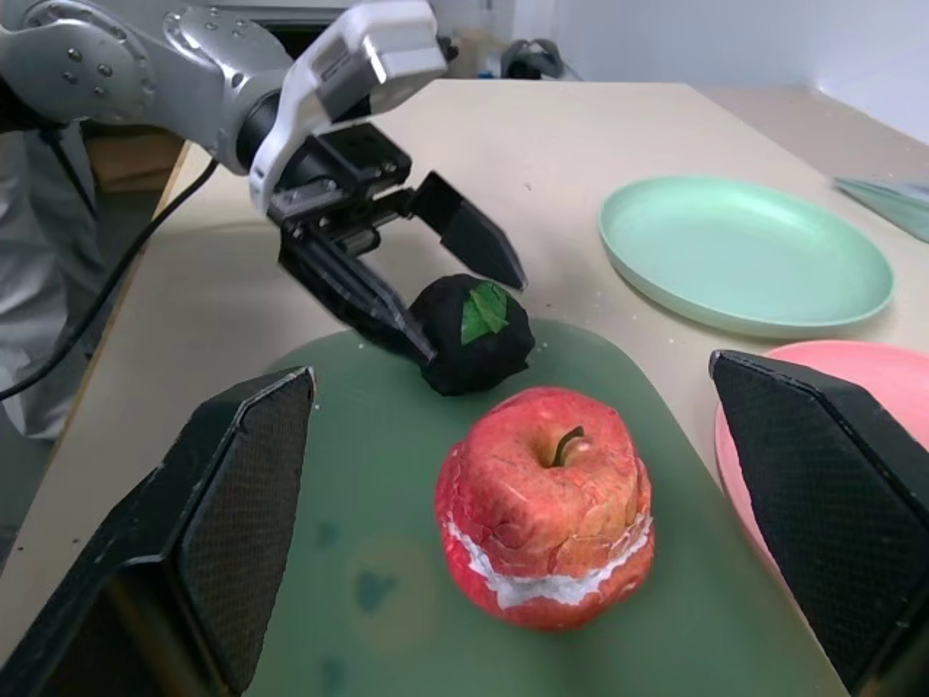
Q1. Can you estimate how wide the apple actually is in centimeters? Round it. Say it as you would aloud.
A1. Seven centimetres

